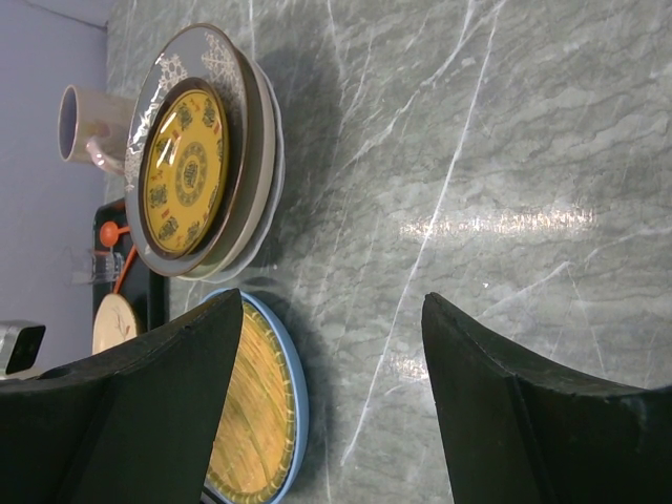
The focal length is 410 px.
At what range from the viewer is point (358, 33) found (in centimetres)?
31.5

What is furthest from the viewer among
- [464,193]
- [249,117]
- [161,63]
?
[161,63]

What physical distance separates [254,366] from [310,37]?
0.953 ft

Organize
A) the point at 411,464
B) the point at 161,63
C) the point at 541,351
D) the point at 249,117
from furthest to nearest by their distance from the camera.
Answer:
the point at 161,63 > the point at 249,117 > the point at 411,464 > the point at 541,351

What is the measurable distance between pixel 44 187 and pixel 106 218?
135 mm

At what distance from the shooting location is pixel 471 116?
0.816 ft

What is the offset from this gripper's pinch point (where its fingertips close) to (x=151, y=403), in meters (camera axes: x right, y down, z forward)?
(-0.033, 0.012, -0.068)

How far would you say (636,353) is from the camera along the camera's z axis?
0.621 feet

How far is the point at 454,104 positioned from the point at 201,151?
0.206 metres

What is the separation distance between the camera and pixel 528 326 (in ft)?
0.732

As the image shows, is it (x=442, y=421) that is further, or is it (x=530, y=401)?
(x=442, y=421)

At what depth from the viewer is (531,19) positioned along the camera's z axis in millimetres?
225

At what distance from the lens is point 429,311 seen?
0.134 metres

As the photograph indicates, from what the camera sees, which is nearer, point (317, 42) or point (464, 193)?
point (464, 193)

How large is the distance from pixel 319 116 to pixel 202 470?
289mm

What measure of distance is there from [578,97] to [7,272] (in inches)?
31.73

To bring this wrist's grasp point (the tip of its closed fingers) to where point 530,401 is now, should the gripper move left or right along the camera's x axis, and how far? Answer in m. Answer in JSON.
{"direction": "right", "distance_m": 0.033}

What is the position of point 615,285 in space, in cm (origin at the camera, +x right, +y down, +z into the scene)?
(13.0, 1.7, 19.5)

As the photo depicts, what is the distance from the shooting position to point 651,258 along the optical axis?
0.186 metres

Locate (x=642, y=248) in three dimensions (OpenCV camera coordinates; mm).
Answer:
(138, -1, 189)

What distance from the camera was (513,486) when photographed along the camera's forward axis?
0.071 meters

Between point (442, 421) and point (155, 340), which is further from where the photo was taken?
point (442, 421)

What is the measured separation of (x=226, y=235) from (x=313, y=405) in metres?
0.157

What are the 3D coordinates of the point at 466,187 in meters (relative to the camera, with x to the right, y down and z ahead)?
(0.075, -0.038, 0.250)

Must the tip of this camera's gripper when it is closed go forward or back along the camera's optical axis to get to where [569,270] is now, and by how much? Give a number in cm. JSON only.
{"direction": "forward", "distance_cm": 6.0}

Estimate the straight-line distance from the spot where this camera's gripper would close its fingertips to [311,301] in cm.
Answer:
19.9

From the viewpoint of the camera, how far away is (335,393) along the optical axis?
1.061 feet
